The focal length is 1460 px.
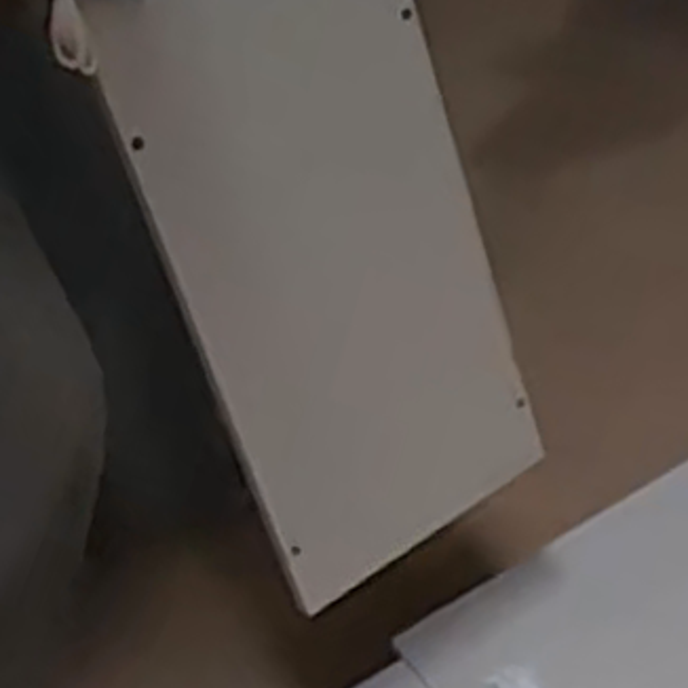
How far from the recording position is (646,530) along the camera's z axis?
1.47 meters

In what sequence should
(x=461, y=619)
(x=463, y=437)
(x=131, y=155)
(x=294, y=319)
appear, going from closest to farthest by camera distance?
(x=131, y=155)
(x=294, y=319)
(x=463, y=437)
(x=461, y=619)

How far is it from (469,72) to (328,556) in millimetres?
1209

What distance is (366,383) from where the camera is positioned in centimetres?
116.8

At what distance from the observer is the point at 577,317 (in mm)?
1900

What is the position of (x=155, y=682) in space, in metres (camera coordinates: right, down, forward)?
(-0.212, 0.381, 1.653)

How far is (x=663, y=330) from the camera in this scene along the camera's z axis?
1887 mm

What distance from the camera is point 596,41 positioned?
2.36 m

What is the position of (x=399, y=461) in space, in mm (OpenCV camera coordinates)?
(46, 96, 1201)

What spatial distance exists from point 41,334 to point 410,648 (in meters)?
0.45

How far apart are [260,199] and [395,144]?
0.13 metres

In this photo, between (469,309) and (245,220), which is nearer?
(245,220)

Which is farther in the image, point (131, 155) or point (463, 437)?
point (463, 437)

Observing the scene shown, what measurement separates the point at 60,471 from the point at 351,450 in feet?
0.91

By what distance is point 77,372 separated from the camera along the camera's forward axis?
4.123ft

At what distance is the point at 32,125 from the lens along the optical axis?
121.7cm

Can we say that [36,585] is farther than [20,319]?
Yes

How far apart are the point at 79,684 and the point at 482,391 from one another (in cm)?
65.1

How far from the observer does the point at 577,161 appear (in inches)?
82.53

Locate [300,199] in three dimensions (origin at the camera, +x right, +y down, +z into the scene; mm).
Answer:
(-32, -109, 1100)

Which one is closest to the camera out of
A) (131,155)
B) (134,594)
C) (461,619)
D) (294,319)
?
(131,155)

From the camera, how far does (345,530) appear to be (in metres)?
1.18

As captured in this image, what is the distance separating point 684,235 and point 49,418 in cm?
105.5
